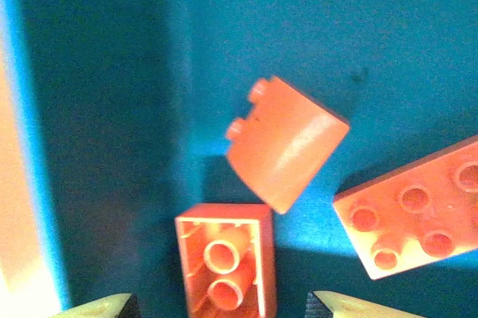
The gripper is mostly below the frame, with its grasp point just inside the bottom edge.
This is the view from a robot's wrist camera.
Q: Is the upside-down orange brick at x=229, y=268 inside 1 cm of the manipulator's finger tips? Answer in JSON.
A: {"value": false}
